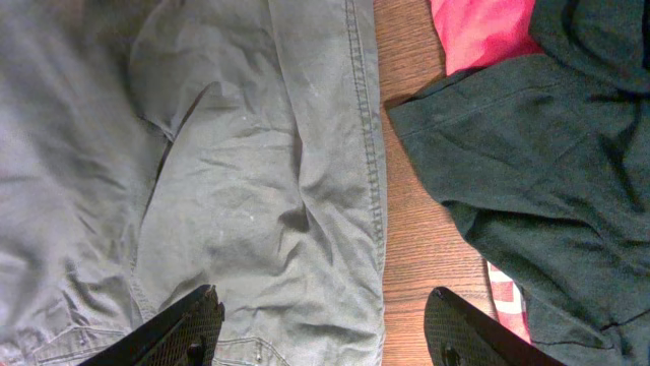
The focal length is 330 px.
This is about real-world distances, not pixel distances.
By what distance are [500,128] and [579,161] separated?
49 mm

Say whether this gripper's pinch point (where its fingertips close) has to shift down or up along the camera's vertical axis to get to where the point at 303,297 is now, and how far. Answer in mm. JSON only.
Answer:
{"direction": "down", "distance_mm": 65}

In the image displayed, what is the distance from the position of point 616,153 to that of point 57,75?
1.487 feet

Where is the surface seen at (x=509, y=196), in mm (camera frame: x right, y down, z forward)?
(126, 10, 221)

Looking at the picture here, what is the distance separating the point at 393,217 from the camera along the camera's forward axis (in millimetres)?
263

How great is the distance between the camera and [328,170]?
0.825ft

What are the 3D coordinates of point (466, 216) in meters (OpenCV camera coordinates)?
(0.104, 0.024, 0.236)

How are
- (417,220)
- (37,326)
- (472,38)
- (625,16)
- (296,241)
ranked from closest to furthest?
(625,16)
(472,38)
(417,220)
(296,241)
(37,326)

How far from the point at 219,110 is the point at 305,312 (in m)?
0.189

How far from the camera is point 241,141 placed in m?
0.281

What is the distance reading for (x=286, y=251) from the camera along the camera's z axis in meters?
0.284

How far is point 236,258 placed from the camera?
30.0 cm

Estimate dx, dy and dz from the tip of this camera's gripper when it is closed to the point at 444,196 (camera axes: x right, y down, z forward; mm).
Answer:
(90, -24, 148)

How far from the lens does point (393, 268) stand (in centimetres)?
26.8

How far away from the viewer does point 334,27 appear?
0.794 feet

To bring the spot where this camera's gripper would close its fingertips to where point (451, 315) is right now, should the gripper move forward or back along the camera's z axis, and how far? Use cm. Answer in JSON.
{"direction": "back", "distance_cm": 1.7}

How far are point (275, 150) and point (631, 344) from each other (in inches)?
10.58

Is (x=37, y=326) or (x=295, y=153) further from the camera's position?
(x=37, y=326)

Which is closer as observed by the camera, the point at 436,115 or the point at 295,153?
the point at 436,115

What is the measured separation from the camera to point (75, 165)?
34.3 centimetres

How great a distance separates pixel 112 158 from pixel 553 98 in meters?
0.378

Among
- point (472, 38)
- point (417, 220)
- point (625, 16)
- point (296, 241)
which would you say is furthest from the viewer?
point (296, 241)

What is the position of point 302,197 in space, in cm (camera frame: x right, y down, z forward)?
(-1.6, 1.2, 26.2)

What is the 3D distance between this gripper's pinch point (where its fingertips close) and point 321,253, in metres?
0.177

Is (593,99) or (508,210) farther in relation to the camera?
(508,210)

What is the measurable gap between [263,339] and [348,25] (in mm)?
276

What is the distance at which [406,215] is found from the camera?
0.854ft
